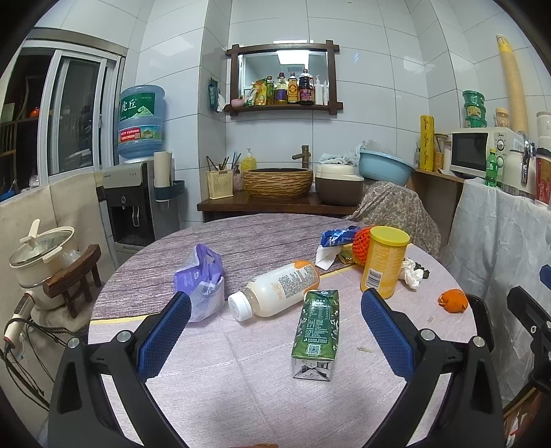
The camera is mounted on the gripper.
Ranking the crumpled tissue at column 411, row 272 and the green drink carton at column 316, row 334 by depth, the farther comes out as the crumpled tissue.
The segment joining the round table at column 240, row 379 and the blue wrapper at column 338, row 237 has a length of 29.8 centimeters.
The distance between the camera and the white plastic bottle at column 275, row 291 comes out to 27.5 centimeters.
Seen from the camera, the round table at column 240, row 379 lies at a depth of 19.3 centimeters.
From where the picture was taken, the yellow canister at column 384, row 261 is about 29.7 centimeters away.
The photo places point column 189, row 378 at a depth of 18.4 centimeters.
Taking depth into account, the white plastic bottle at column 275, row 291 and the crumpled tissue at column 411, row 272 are 26.4 centimeters apart.
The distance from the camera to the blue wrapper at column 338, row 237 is 39.4 centimeters.
